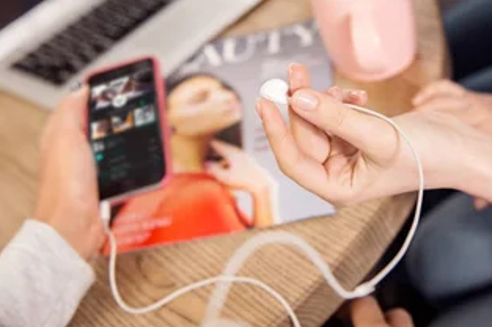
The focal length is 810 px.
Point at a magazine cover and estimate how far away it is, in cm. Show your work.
Location: (225, 145)
Edge pixels: (170, 242), (293, 24)
Size in pixels = √((293 − 170)² + (242 − 24)²) = 250 px
True size ≈ 22.5 cm
Distance from the camera = focal length × true size ÷ size in pixels = 810 × 22.5 ÷ 250 = 72.9 cm
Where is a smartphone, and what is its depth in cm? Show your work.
Location: (128, 128)
Edge pixels: (126, 197), (128, 62)
Size in pixels = √((128 − 126)² + (197 − 62)²) = 135 px
True size ≈ 12.4 cm
Distance from the camera = focal length × true size ÷ size in pixels = 810 × 12.4 ÷ 135 = 74.4 cm
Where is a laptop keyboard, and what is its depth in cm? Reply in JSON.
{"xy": [115, 18], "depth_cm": 90.9}
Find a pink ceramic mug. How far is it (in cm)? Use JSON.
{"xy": [363, 10], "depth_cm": 70.2}
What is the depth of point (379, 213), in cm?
65.6
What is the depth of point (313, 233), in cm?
64.8
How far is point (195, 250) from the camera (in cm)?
66.0
